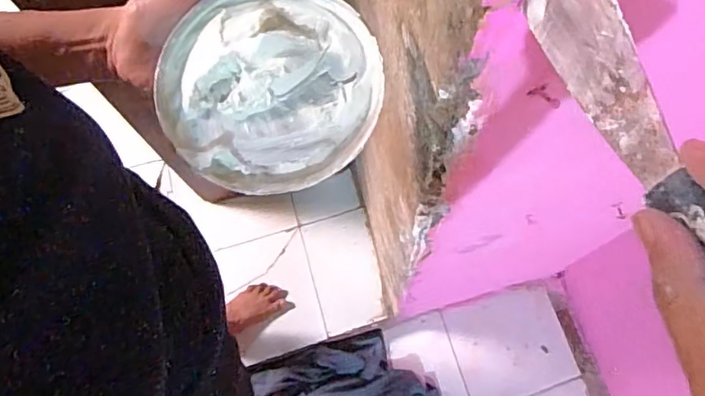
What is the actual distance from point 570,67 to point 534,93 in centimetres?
13.8

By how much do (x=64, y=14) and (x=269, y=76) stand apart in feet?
0.54

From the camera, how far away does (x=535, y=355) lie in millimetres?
1438

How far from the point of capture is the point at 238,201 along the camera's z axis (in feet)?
4.89

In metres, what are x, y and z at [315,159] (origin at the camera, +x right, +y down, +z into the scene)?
(-0.024, -0.027, 0.355)

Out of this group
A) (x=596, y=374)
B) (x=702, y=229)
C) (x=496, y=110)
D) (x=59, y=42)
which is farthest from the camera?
(x=596, y=374)

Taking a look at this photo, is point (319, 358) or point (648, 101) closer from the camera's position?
point (648, 101)

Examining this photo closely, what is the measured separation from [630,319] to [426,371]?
555 millimetres

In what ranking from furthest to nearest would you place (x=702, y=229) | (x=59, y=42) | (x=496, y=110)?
(x=59, y=42) → (x=496, y=110) → (x=702, y=229)

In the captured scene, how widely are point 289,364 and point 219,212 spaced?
1.439ft

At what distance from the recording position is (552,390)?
1392 mm

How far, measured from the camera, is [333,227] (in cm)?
146.7

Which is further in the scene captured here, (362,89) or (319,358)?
(319,358)

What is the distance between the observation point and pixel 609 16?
0.17 m

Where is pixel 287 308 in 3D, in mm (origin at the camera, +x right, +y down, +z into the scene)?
(-161, 275, 1392)

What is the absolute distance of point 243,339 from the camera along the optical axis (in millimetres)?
1353

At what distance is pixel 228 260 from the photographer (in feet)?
4.71

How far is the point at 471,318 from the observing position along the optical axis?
151.2 cm

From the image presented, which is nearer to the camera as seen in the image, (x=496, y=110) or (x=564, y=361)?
(x=496, y=110)

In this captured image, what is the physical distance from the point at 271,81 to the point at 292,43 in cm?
2.9

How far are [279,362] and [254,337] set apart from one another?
0.11m

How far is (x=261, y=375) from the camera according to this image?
1.39 meters

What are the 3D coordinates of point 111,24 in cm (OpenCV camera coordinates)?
(-17.0, -12.4, 38.0)
